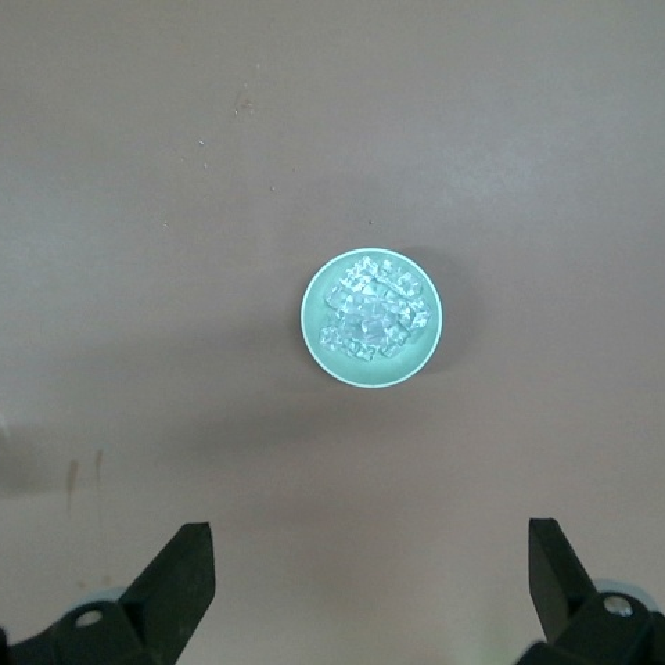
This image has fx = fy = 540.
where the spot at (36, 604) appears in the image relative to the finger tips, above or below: Below.
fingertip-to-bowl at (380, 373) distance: 0.375m.
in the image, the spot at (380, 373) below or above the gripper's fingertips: Above.
